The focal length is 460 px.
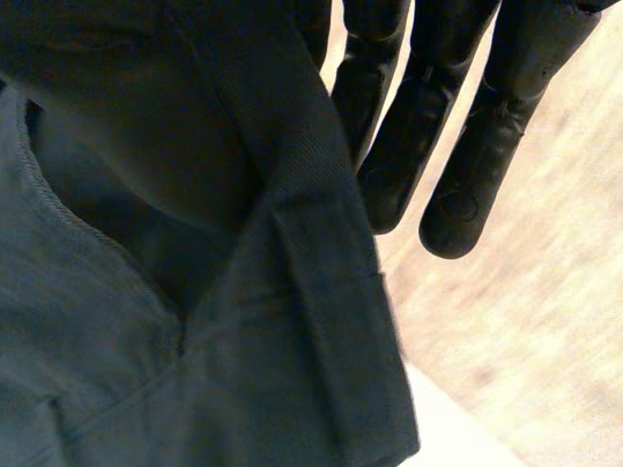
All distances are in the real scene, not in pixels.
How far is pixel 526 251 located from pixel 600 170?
0.452ft

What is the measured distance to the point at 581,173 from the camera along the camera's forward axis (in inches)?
23.66

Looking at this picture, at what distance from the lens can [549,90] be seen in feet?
2.045

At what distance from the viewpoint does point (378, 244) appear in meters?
0.751

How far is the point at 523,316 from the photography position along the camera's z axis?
0.636 m

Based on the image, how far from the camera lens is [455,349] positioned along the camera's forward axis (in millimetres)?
685

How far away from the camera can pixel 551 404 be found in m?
0.616

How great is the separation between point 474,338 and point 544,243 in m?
0.169

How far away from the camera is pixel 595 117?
0.593 metres

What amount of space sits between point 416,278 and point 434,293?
35 millimetres

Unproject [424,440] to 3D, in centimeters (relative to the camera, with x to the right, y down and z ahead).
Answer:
(14.3, 26.3, 56.9)

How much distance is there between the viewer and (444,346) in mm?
693

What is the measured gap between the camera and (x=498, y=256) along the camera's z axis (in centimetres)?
65.4

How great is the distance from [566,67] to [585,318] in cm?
33.5

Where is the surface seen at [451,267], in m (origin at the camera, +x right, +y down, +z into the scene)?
(0.212, 0.052, 0.689)

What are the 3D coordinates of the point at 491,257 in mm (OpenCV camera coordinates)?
(261, 35, 659)

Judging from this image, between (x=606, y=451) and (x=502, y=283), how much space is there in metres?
0.248

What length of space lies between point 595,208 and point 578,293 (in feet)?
0.370
